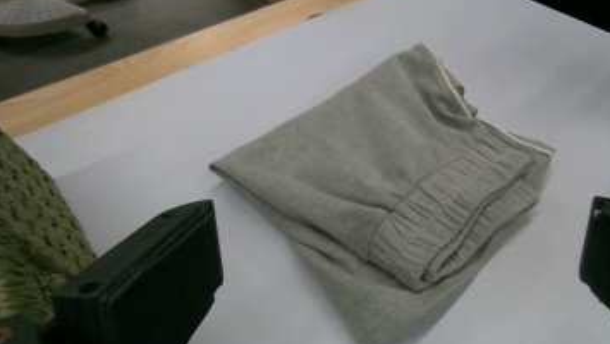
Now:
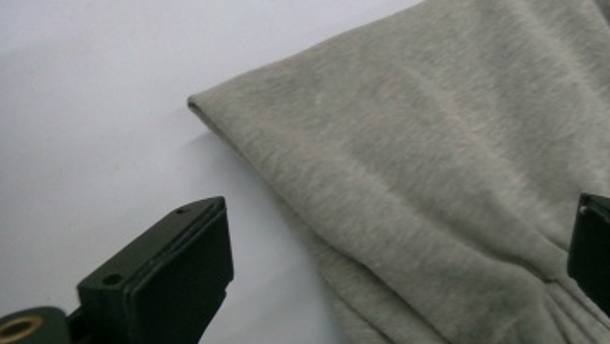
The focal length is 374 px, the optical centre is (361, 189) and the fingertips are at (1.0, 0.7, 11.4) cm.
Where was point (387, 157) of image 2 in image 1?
[313, 175]
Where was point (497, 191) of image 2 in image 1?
[364, 179]
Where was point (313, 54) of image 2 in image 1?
[270, 134]
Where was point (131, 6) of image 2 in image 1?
[163, 126]
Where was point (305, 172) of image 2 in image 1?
[273, 185]
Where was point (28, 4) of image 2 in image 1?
[104, 135]
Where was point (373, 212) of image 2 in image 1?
[306, 196]
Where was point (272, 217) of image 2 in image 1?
[260, 217]
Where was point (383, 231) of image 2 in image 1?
[312, 201]
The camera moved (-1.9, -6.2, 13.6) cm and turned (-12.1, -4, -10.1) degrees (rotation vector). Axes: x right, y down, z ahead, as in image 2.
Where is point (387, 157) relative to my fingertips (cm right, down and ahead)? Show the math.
Match in image 1: (313, 175)
Lens distortion: small
Corrected for the turn = (313, 175) rotated by (12.1, 4, 10.1) degrees = (349, 89)
Disparity in y = 89 − 157 = -68 px
Pixels from centre = 89 − 189 = -100 px
Depth = (focal length × move down − pixels from centre × move ahead) / disparity = (374 × (-6.2) − (-100) × 13.6) / (-68) = (-2318.8 − (-1360)) / (-68) = -958.8 / (-68) = 14.1 cm
Right of the camera = (x − centre x) × depth / focal length = (387 − 361) × 14.1 / 374 = 1.0 cm
Down from the camera = (y − centre y) × depth / focal length = (157 − 189) × 14.1 / 374 = -1.2 cm
Offset = (right, down, depth) − fingertips = (1.0, -1.2, 14.1) − (1.0, 0.7, 11.4) = (0.0, -1.9, 2.7) cm
Between the fingers? no
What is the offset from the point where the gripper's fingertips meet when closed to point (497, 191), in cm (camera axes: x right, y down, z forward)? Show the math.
Match in image 1: (364, 179)
Lens distortion: small
Corrected for the turn = (364, 179) rotated by (12.1, 4, 10.1) degrees = (399, 102)
Disparity in x = 399 − 497 = -98 px
Pixels from centre = 399 − 361 = 38 px
Depth = (focal length × move right − pixels from centre × move ahead) / disparity = (374 × (-1.9) − 38 × 13.6) / (-98) = (-710.6 − 516.8) / (-98) = -1227.4 / (-98) = 12.5 cm
Right of the camera = (x − centre x) × depth / focal length = (497 − 361) × 12.5 / 374 = 4.5 cm
Down from the camera = (y − centre y) × depth / focal length = (191 − 189) × 12.5 / 374 = 0.1 cm
Offset = (right, down, depth) − fingertips = (4.5, 0.1, 12.5) − (1.0, 0.7, 11.4) = (3.5, -0.6, 1.1) cm
Between the fingers? maybe
